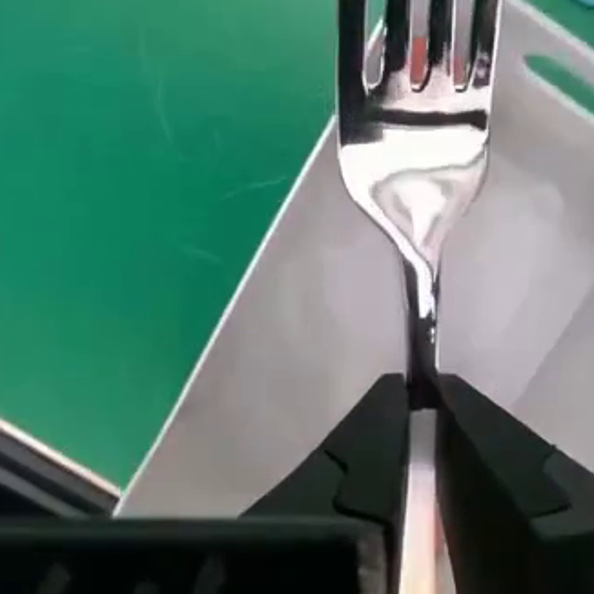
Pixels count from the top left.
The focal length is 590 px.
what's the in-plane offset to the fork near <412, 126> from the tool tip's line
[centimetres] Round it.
left by 0 and up by 5
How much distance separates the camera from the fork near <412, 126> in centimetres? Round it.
9
